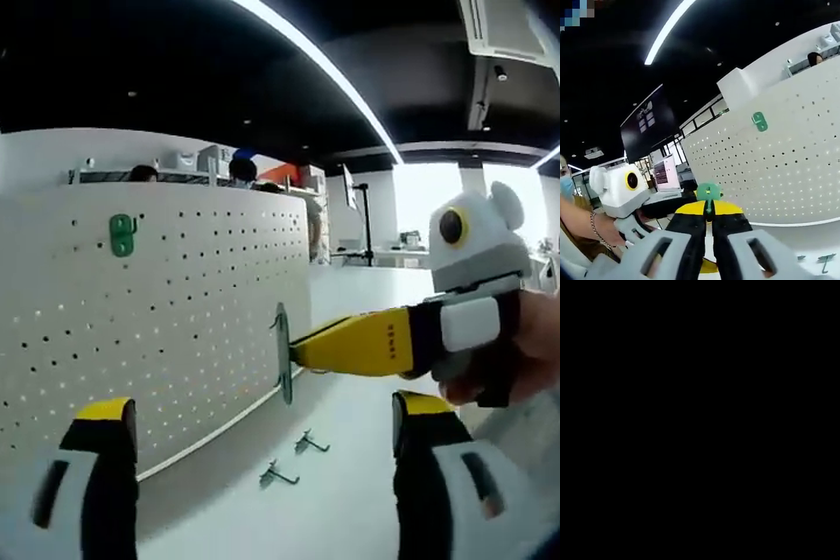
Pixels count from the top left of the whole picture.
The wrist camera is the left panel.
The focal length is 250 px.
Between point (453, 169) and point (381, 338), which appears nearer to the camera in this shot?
point (381, 338)

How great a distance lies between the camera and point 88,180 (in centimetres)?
164.4

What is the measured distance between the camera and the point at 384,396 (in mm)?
402

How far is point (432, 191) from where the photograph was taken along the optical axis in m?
4.361

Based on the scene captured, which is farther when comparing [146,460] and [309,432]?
[309,432]

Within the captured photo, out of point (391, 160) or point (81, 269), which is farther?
point (391, 160)

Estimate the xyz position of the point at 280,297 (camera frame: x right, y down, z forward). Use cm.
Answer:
(0.1, 3.3, 44.4)

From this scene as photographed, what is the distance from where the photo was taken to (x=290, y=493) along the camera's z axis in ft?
0.721

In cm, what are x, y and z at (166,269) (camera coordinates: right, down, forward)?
(-12.9, -1.3, 26.0)

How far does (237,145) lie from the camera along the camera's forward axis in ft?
11.347

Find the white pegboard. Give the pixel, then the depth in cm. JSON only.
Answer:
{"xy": [61, 338], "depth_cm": 16.1}

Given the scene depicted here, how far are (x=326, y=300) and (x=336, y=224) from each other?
171.21 inches

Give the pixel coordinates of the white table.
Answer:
[353, 490]

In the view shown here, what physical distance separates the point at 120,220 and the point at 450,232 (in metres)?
0.289

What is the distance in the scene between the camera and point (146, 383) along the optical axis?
240mm

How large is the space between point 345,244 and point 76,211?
3.232m

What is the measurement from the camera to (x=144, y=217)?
232 mm

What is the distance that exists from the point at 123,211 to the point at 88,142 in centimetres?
278.9

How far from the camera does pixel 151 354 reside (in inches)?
9.69
